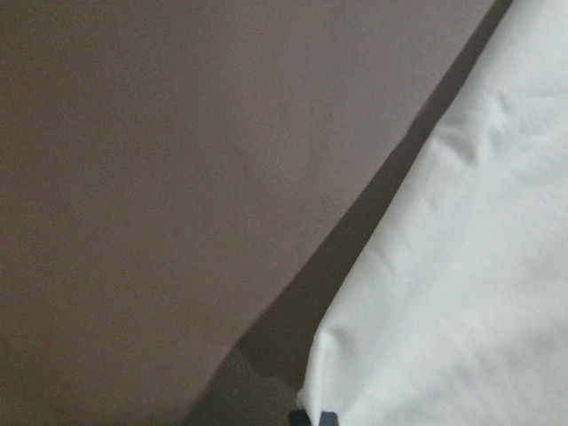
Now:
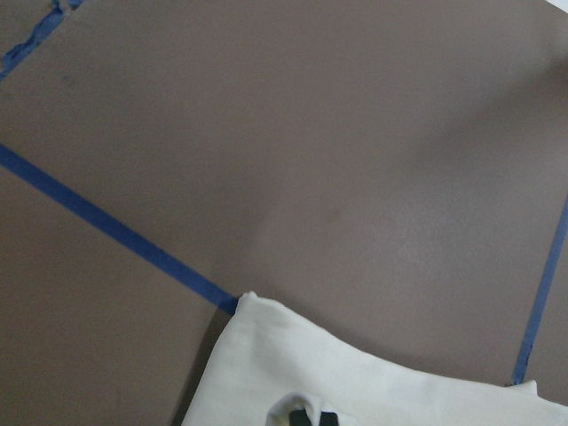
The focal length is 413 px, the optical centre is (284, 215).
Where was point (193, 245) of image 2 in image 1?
out of view
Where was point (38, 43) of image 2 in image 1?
out of view
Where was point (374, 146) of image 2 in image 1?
out of view
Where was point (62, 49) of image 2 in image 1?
out of view
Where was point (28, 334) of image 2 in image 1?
out of view
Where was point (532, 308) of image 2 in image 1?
out of view
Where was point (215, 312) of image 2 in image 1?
out of view
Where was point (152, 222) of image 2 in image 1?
out of view
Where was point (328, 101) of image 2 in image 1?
out of view
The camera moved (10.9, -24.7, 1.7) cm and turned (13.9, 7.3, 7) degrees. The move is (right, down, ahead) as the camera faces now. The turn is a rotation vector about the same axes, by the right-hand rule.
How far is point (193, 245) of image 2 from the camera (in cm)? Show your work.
Match in image 1: out of view, so can't triangulate
Depth by eye ≈ 25.4 cm
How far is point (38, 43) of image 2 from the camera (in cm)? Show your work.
Match in image 1: out of view, so can't triangulate
Depth by eye ≈ 25.7 cm
